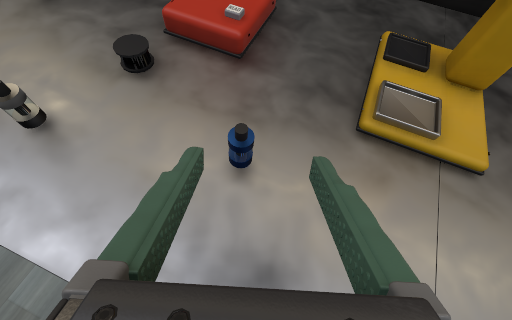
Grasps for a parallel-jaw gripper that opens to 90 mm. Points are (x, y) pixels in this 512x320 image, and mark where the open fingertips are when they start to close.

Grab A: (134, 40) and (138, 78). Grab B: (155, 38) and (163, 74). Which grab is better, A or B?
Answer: A

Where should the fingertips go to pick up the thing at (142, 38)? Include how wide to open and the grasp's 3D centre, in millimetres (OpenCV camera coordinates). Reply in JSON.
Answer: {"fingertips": [[110, 64], [161, 52]], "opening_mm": 64, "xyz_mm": [-154, -131, 318]}

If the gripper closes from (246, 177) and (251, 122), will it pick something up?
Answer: Yes

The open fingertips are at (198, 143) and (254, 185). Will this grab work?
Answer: No

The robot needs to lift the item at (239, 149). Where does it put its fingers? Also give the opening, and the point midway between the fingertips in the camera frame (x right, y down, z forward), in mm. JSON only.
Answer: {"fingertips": [[216, 147], [264, 148]], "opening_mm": 47, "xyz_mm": [-15, -12, 242]}

